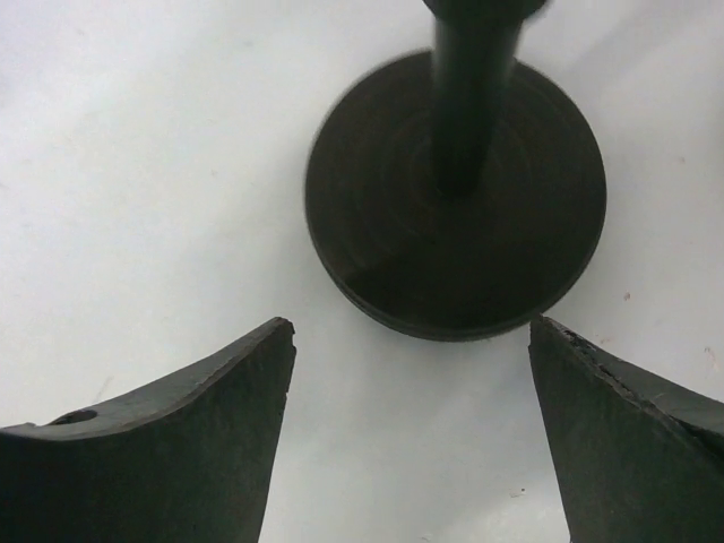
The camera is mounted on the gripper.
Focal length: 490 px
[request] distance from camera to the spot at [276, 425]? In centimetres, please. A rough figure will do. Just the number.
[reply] 13
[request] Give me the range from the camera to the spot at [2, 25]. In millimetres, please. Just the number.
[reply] 225
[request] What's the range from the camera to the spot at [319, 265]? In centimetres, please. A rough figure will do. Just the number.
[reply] 19
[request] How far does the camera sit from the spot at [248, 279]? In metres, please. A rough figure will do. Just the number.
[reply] 0.19
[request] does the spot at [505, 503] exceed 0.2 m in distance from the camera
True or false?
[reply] false
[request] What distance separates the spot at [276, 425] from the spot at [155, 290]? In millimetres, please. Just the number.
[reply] 88
